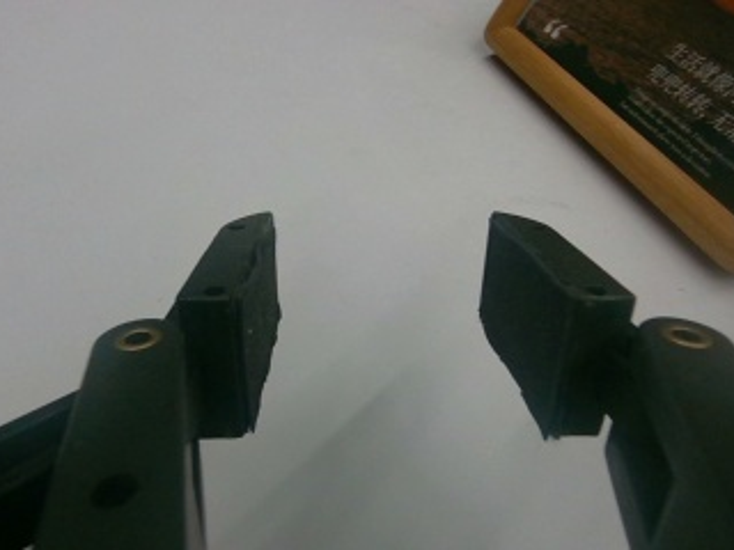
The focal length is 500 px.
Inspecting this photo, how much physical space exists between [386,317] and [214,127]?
119 mm

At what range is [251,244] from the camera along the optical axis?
0.092 metres

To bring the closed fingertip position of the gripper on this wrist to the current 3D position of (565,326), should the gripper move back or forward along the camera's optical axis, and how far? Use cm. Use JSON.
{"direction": "back", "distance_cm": 2.9}

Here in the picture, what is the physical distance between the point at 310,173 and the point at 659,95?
144 mm

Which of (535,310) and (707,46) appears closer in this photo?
(535,310)

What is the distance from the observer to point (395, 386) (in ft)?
0.472

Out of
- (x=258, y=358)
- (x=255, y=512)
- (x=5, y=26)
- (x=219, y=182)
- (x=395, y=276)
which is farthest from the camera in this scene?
(x=5, y=26)

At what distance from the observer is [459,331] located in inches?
6.27

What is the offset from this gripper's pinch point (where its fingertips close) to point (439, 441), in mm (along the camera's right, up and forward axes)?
(19, -49, 27)

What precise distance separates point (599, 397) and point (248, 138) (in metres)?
0.174

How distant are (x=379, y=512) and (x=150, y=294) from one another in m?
0.094

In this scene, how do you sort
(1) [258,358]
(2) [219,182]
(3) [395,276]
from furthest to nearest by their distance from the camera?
(2) [219,182], (3) [395,276], (1) [258,358]

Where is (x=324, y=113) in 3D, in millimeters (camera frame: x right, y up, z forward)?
(-20, 74, 228)

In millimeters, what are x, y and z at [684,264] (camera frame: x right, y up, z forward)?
(119, 4, 190)

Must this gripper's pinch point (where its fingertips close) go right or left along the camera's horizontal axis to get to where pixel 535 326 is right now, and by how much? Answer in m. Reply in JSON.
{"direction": "right", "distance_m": 0.029}

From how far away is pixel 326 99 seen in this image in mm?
234

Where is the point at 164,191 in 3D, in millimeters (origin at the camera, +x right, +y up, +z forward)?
(-76, 32, 184)

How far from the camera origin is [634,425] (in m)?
0.072

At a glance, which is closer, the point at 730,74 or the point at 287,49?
the point at 730,74

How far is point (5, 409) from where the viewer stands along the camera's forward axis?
0.412 ft

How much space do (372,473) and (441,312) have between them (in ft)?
0.187

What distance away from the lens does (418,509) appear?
4.84 inches

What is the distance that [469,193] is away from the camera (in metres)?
0.202

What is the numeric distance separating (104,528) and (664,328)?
7.7 cm

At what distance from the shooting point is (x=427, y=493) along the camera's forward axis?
4.96 inches

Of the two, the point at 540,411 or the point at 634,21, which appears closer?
the point at 540,411

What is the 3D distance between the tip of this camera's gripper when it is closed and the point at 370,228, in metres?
0.077
